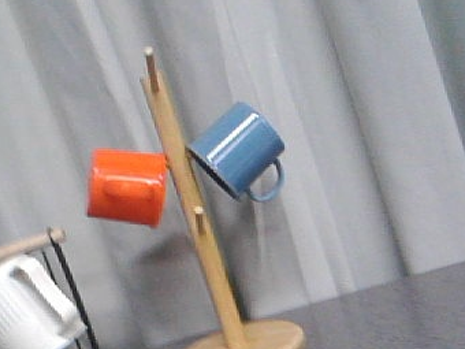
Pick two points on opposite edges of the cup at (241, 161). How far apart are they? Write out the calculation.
Actual span ≈ 7.6 cm
Endpoints: (217, 184), (275, 131)
Span in the image = √((275 - 217)² + (184 - 131)²) = 79 px
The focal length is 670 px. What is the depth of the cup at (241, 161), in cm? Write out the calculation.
Distance from the camera = focal length × actual span / span in the image = 670 × 7.6 / 79 = 64.5 cm
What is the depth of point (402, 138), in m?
0.740
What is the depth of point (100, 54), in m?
0.754
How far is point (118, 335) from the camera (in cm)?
85.7
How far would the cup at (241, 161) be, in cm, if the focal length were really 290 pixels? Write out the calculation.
Distance from the camera = focal length × actual span / span in the image = 290 × 7.6 / 79 = 27.9 cm
